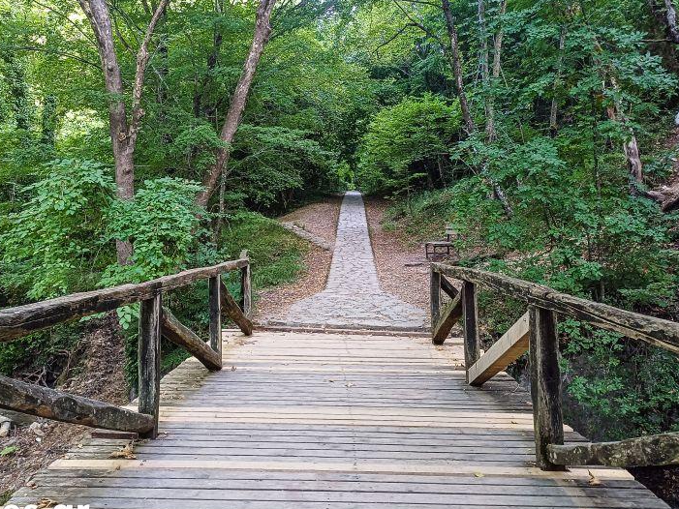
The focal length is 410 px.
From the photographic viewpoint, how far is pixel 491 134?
657 cm

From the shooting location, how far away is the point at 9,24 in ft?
22.9

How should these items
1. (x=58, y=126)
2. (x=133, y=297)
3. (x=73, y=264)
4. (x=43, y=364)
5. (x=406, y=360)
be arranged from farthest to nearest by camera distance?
(x=58, y=126)
(x=43, y=364)
(x=73, y=264)
(x=406, y=360)
(x=133, y=297)

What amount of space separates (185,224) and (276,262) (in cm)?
697

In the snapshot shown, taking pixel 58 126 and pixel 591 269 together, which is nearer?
pixel 591 269

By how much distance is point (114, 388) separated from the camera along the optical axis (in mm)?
7731

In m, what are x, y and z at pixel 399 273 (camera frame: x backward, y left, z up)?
(-12.23, -1.78, -0.52)

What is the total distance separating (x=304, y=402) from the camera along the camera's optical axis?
3.59 meters

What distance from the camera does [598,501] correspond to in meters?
2.25

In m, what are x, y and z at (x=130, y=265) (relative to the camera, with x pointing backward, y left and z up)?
(-6.09, 3.15, -0.15)

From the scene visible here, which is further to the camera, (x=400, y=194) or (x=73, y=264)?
(x=400, y=194)

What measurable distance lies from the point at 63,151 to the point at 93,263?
12.4ft

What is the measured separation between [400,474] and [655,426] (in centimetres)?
443

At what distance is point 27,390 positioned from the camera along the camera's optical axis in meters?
1.81

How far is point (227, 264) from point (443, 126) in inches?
486

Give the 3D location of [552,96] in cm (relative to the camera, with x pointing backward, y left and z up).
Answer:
(-569, -302, 226)

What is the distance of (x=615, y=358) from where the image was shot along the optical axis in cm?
520

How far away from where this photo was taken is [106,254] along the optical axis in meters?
6.86

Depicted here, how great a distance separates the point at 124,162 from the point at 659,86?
8206mm

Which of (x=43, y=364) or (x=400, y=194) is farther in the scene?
(x=400, y=194)

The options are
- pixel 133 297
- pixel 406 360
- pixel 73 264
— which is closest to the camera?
pixel 133 297

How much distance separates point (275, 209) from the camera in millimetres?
21277

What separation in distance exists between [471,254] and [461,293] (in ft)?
22.1
